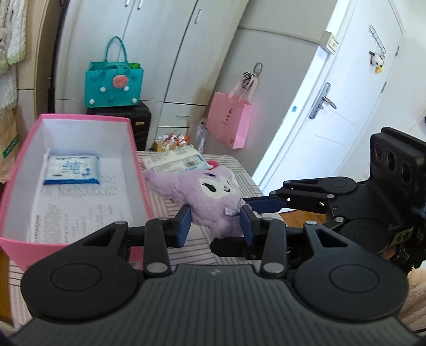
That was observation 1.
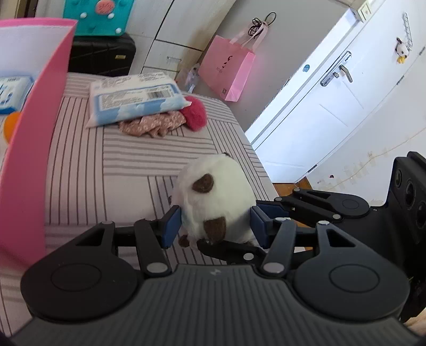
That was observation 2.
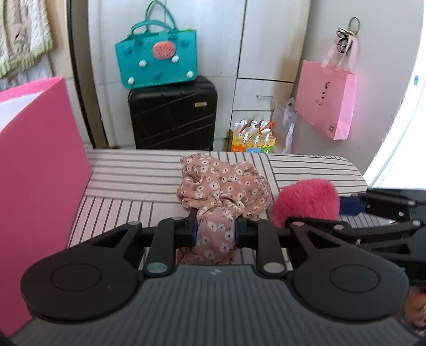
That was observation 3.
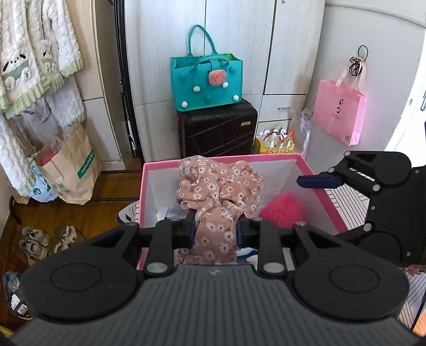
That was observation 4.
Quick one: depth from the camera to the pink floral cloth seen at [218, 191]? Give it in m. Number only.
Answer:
0.15
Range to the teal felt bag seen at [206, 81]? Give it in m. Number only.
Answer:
0.74
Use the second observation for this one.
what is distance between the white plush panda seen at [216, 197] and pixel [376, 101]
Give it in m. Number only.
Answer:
1.52
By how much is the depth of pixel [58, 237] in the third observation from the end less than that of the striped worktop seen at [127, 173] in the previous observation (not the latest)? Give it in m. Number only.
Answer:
0.07
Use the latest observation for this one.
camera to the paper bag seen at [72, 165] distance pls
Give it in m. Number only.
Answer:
0.75
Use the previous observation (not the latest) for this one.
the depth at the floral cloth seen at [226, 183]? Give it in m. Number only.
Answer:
0.16
